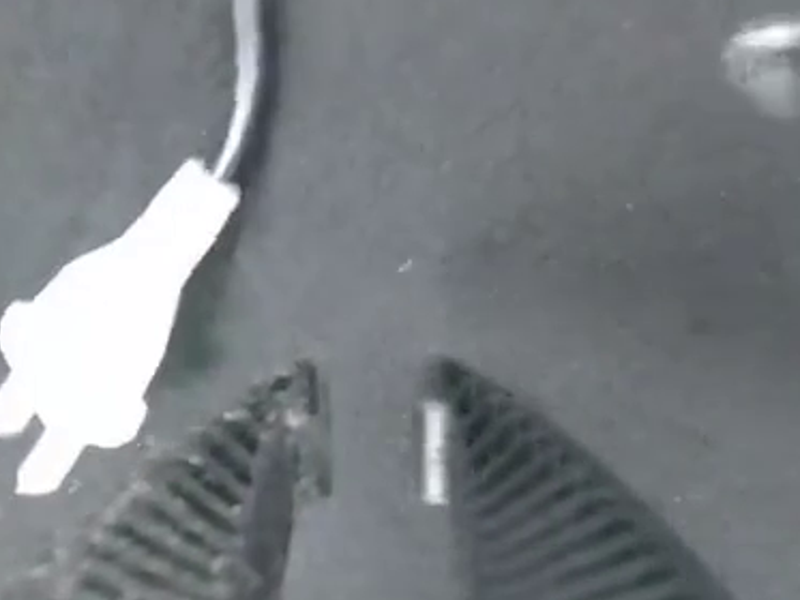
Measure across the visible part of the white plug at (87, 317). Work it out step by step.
Actual size ≈ 2.0 cm
Opposite edges: (37, 296), (163, 350)
Size in pixels = √((163 - 37)² + (350 - 296)²) = 137 px
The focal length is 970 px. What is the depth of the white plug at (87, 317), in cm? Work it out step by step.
Depth = focal length · actual size / size in pixels = 970 · 2.0 / 137 = 14.2 cm
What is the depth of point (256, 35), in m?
0.12
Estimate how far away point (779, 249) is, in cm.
13.4
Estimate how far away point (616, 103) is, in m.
0.13
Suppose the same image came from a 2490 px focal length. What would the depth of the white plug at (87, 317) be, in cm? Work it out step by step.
Depth = focal length · actual size / size in pixels = 2490 · 2.0 / 137 = 36.4 cm
